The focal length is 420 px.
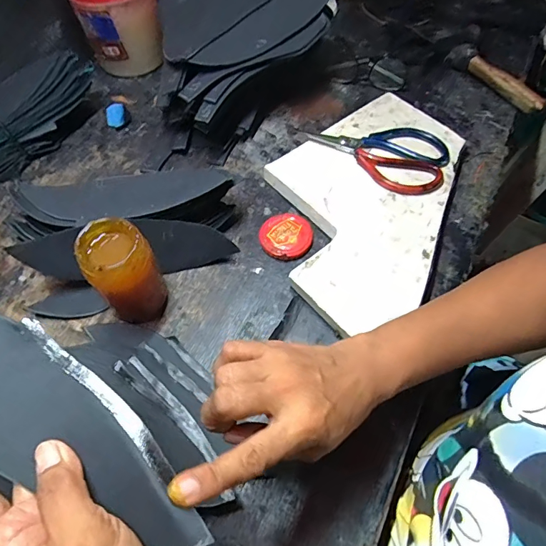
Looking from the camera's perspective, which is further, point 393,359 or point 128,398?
point 128,398

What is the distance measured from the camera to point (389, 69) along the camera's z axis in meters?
0.62

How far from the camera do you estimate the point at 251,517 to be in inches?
13.42

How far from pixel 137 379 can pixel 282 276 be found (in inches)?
7.09

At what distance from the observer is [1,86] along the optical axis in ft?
1.77

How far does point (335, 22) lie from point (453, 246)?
0.47m

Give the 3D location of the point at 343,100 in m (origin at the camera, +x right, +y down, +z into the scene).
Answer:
(0.103, -0.252, 0.610)

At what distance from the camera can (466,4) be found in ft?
2.43

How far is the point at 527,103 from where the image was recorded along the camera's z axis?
56.5 cm

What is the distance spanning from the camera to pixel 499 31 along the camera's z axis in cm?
65.8

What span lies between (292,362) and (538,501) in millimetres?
151

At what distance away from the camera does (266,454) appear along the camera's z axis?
0.768ft

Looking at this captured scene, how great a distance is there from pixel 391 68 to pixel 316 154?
0.22 metres

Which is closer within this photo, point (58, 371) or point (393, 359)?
point (58, 371)

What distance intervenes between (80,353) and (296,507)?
241 millimetres

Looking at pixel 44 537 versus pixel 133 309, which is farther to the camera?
pixel 133 309

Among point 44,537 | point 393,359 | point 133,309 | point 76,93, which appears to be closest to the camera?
point 44,537

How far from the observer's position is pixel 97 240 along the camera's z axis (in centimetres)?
37.1

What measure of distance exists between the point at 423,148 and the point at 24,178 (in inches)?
20.23

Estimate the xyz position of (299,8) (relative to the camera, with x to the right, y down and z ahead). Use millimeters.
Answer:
(35, -348, 551)

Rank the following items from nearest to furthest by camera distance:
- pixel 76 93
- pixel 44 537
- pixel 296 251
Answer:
pixel 44 537, pixel 296 251, pixel 76 93

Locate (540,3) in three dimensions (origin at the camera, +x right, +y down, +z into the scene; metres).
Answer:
(0.448, -0.451, 0.701)

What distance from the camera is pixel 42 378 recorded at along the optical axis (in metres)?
0.24
